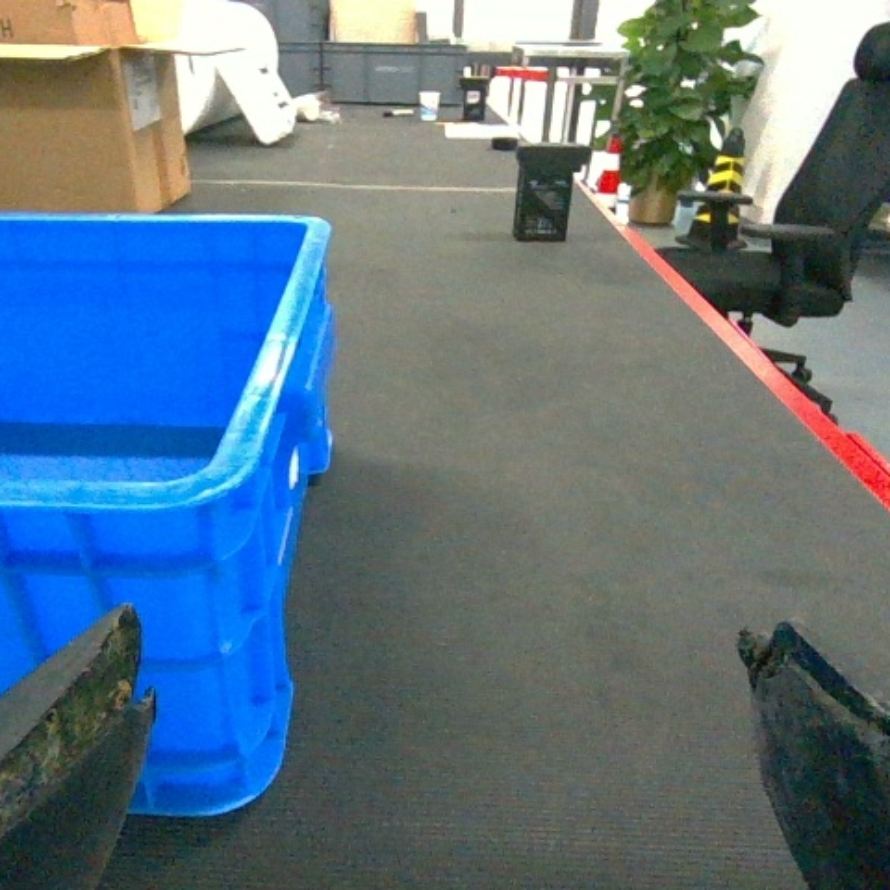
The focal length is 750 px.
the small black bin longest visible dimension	0.13 m
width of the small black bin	0.08 m
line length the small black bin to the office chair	1.50 m
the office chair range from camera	2.12 m
